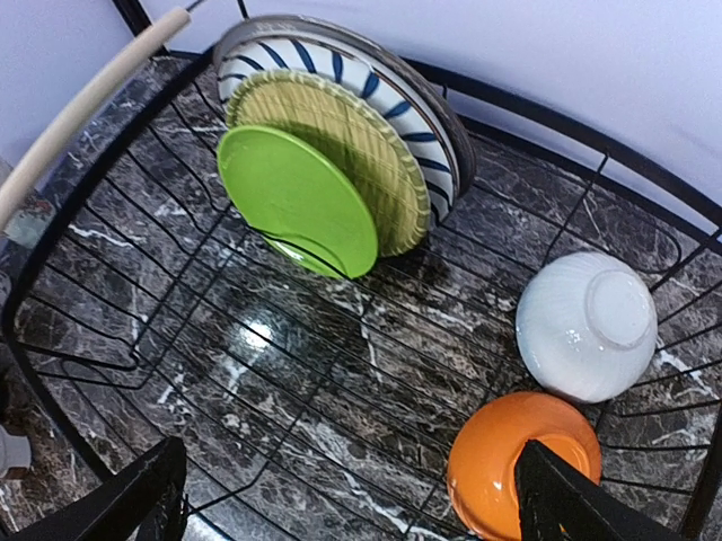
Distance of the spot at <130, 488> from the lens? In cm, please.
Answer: The spot at <130, 488> sits about 6.5 centimeters away.
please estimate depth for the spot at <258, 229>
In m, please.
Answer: 0.349 meters from the camera.
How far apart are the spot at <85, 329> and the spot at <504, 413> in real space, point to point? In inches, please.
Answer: Just about 16.6 inches.
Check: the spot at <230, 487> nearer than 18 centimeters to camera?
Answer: no
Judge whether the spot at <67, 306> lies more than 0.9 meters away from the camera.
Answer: no
